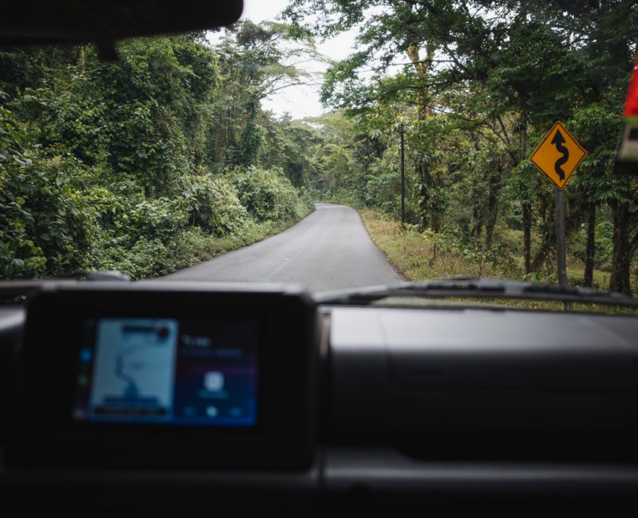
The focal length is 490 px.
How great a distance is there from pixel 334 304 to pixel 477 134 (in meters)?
19.6

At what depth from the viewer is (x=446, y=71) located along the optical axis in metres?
14.1

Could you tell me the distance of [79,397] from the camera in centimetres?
142

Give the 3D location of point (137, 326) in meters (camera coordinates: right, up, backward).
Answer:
(-0.53, -0.20, -1.44)

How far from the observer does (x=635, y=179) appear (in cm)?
914

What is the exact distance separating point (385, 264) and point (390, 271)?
1583 millimetres

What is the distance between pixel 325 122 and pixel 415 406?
58037 mm

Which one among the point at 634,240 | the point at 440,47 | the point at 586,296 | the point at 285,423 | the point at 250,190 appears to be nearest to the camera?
the point at 285,423

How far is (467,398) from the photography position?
1535 mm

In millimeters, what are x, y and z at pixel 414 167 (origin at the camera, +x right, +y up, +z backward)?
(4302, 4110, -22172)

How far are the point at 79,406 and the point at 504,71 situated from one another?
11.0 meters

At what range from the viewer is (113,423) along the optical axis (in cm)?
140

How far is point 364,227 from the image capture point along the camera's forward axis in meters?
33.4

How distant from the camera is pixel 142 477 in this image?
1361 mm

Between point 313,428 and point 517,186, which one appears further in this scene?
point 517,186

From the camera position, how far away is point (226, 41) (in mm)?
34625

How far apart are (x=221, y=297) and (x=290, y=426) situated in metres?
0.41

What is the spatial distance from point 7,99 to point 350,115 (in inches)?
450

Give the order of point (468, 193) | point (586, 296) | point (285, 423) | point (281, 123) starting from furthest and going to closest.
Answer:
1. point (281, 123)
2. point (468, 193)
3. point (586, 296)
4. point (285, 423)

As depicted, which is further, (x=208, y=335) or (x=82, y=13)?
(x=82, y=13)

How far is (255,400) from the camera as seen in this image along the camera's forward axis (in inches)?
54.6

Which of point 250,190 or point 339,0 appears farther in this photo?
point 250,190

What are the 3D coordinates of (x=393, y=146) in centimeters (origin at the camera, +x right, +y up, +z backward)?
(400, 602, -2631)
